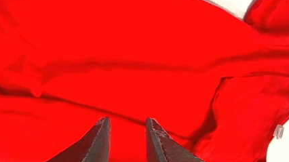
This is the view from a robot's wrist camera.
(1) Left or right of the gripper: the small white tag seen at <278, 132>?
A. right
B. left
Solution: A
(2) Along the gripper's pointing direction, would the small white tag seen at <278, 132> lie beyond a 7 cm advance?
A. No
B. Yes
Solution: B
